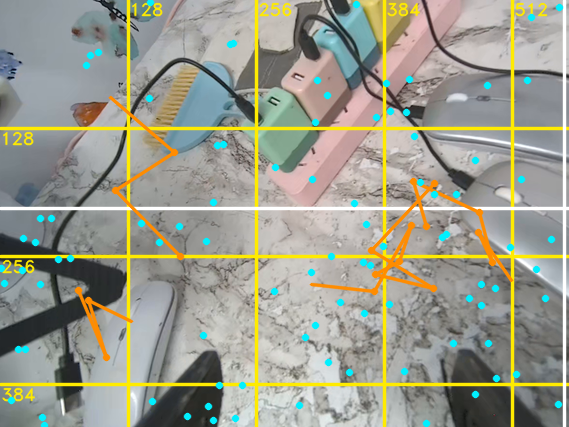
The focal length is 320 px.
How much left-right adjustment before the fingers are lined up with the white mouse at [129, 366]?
5.7 inches to the left

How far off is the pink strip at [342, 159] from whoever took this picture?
10.5 inches

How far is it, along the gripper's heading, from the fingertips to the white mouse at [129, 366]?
3.6 inches

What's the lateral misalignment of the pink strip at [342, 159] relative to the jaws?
0.4 inches to the right

